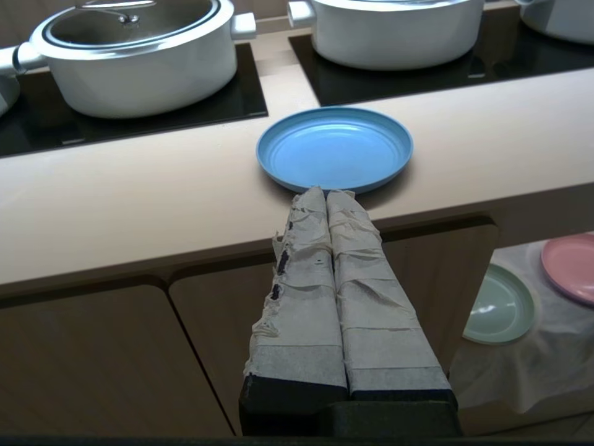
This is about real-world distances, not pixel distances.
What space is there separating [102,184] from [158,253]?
0.567 ft

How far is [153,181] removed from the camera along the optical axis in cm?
53.1

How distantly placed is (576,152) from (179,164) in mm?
518

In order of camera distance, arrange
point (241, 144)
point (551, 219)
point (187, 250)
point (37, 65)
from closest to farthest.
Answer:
1. point (187, 250)
2. point (551, 219)
3. point (241, 144)
4. point (37, 65)

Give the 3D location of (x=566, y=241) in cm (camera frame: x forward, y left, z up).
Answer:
(91.7, -61.5, -4.2)

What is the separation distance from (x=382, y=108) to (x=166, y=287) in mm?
418

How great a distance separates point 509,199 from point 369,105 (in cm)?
27.3

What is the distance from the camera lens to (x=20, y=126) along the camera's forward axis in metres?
0.677

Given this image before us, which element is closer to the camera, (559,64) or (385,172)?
(385,172)

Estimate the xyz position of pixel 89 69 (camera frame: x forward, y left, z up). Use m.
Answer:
(0.586, 0.304, 0.224)

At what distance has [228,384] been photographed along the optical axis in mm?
616

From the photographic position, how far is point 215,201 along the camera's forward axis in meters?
0.490

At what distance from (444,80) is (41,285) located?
2.173 ft

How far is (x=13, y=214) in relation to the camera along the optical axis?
50.1 centimetres

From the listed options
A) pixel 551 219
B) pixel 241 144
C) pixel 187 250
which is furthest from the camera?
pixel 241 144

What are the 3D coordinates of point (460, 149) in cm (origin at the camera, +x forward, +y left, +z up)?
(53.3, -21.6, 9.7)

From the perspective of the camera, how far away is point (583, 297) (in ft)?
2.661

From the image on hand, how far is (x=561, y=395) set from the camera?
97.2cm

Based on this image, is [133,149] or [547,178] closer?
[547,178]

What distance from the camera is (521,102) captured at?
24.18 inches

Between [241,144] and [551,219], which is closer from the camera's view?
[551,219]

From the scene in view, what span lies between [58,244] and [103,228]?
51 millimetres

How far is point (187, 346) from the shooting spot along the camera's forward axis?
52.8 cm
